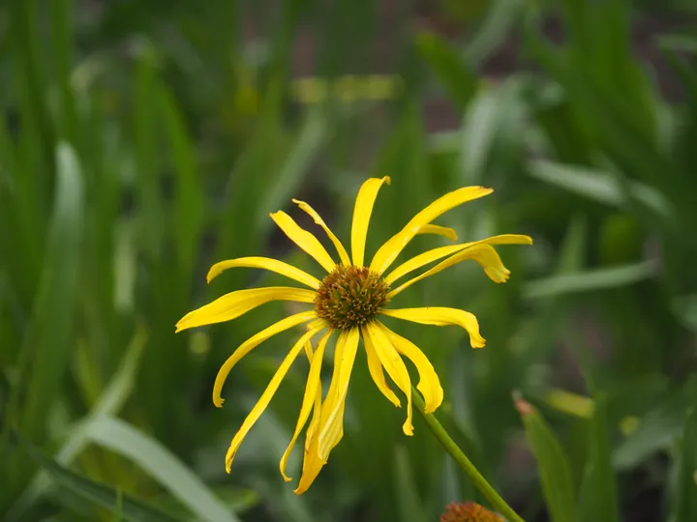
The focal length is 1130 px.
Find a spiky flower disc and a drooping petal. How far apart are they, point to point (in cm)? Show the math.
Spiky flower disc: pixel (350, 297), depth ~ 33.8 cm
Drooping petal: pixel (329, 412), depth ~ 30.5 cm
Difference across the image ~ 3.1 cm
Depth difference = 33.8 - 30.5 = 3.3 cm
Total distance = sqrt(difference across the image**2 + depth difference**2) = sqrt(3.1**2 + 3.3**2) = 4.5 cm
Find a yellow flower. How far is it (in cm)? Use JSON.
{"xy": [350, 316], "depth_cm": 33.8}
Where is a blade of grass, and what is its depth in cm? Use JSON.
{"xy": [52, 302], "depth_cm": 54.5}
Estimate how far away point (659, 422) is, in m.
0.537
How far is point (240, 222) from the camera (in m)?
0.680
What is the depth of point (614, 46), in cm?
69.7
